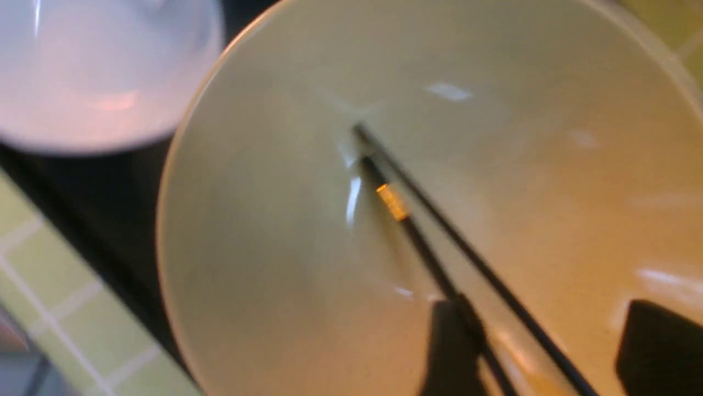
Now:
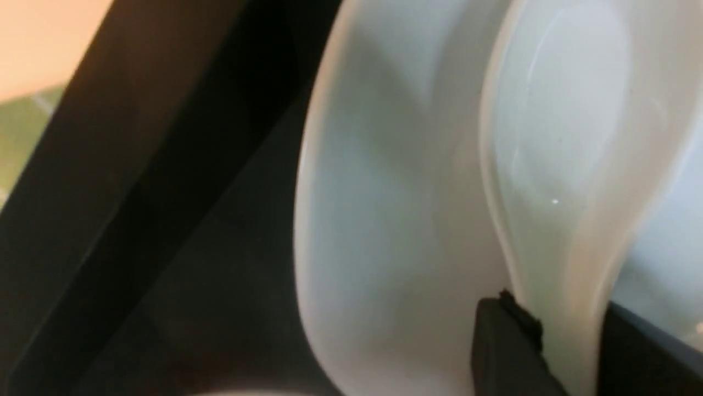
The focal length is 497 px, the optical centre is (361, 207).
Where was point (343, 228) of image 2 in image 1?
out of view
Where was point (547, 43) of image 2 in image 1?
out of view
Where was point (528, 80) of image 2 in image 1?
out of view
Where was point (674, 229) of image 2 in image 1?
out of view
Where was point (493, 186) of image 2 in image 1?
out of view
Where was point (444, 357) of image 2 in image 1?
out of view
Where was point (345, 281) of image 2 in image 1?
out of view
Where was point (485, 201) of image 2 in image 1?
out of view
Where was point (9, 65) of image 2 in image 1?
out of view
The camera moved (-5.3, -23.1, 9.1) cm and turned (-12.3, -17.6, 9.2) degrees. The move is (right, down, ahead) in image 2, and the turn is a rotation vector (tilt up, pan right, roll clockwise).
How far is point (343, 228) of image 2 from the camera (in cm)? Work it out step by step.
In image 1: out of view, so can't triangulate
Estimated depth: about 12.9 cm
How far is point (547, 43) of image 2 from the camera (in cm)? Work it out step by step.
In image 1: out of view, so can't triangulate
Estimated depth: about 10.9 cm
